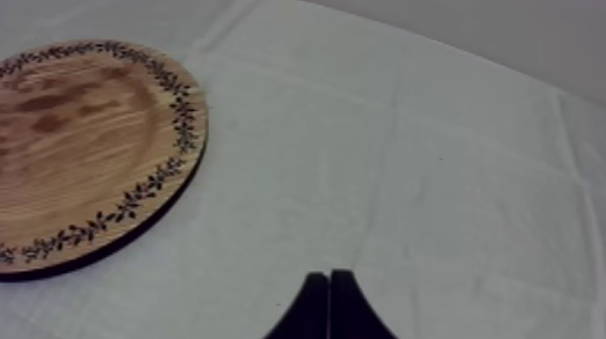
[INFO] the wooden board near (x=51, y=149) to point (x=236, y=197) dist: 17.3 centimeters
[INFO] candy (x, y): not in view
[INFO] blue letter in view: NO
